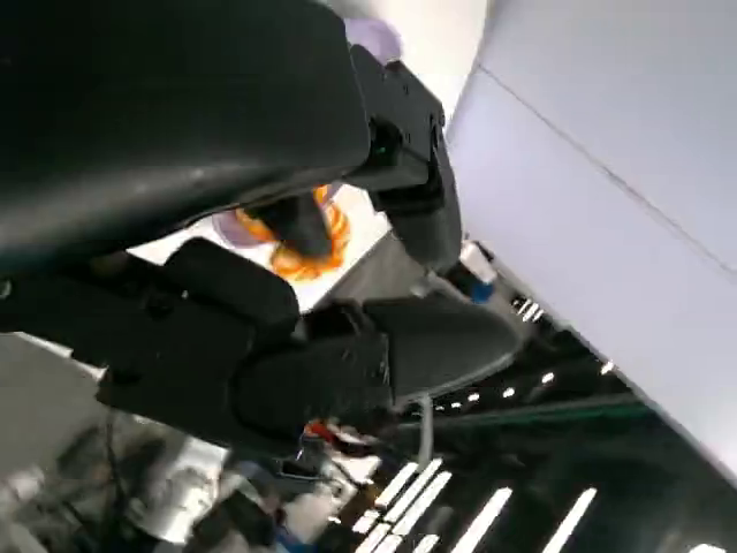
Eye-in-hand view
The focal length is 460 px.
What depth would a depth sensor at the camera report for point (594, 394)? Answer in meters. I'd say 3.16 m.
Which is at less depth: point (661, 247) or point (645, 509)? Point (661, 247), I think.
What's the depth of point (508, 410) in this frame? Answer in meters. I'd estimate 3.45 m.
